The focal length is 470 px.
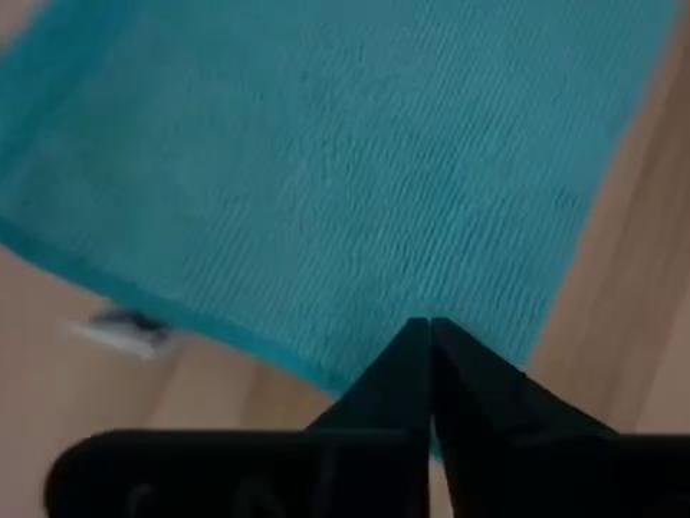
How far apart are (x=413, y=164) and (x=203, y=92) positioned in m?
0.06

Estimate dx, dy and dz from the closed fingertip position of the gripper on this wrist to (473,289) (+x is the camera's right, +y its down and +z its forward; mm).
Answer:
(12, -12, 11)

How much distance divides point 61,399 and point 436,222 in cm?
10.5

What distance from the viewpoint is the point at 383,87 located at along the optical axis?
0.12 meters

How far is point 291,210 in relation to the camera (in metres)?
0.12

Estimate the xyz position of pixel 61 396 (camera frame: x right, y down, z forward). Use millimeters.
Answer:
(-71, 35, 124)

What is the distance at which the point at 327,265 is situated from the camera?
12.2 cm

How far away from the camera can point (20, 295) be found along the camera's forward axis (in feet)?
0.41

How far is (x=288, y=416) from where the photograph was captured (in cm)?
12.2

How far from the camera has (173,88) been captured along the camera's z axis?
0.13 meters

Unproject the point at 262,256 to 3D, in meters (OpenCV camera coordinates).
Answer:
(-0.021, 0.000, 0.123)

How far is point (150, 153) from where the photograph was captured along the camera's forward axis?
0.13m

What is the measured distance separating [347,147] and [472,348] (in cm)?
6.5

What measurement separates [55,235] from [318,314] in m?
0.07

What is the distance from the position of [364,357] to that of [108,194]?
0.08 meters

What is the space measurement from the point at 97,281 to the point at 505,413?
10.7cm

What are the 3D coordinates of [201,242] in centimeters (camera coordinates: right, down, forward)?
(-3.6, -0.4, 12.4)

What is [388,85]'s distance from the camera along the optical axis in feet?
0.41

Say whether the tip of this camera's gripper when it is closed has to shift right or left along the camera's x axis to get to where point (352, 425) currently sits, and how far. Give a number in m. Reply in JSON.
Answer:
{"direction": "left", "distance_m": 0.020}

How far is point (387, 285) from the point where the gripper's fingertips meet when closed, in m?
0.02

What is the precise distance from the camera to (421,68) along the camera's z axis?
0.12m
